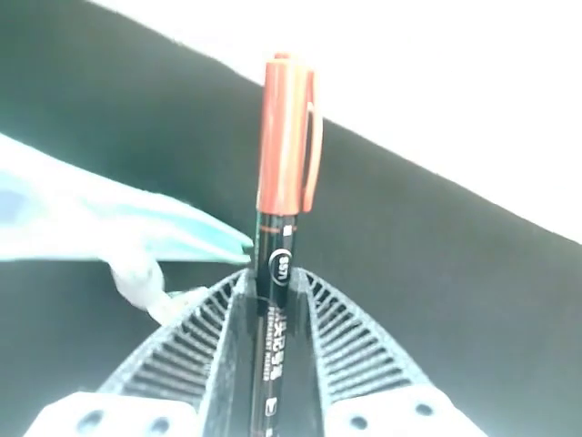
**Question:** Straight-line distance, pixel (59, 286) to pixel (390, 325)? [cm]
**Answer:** 27.4 centimetres

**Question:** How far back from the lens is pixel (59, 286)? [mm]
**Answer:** 331 millimetres

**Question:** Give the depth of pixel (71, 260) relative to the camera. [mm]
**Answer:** 341 millimetres

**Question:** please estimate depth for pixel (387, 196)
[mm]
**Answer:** 412 millimetres

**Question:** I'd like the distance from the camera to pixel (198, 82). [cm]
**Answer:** 41.9 centimetres

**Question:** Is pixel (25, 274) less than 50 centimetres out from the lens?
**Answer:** yes

